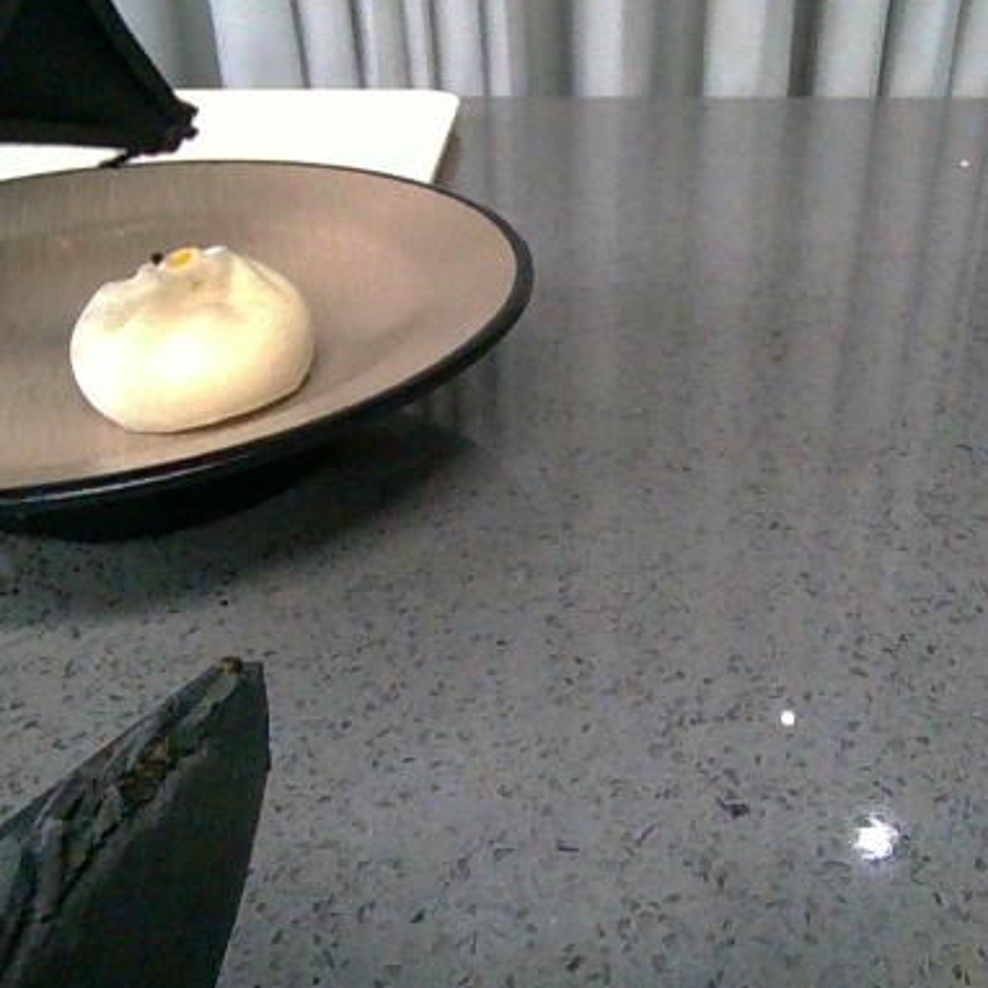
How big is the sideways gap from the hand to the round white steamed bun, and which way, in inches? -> left 4.0 inches
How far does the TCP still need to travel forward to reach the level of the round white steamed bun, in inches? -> 6.1 inches
